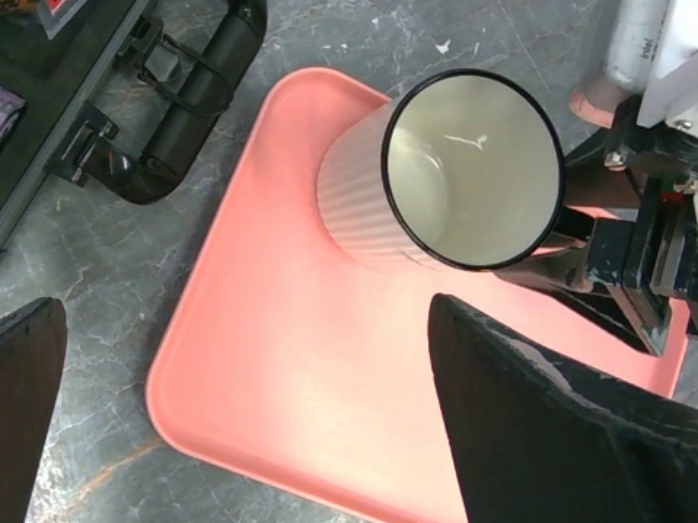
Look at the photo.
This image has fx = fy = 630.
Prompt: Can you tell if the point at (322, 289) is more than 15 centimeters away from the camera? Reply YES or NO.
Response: YES

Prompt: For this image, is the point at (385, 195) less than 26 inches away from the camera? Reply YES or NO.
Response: YES

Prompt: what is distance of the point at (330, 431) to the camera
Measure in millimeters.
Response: Around 355 millimeters

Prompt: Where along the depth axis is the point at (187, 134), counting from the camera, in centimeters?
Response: Around 31.0 centimeters

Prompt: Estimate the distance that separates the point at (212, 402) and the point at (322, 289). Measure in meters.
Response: Around 0.086 meters

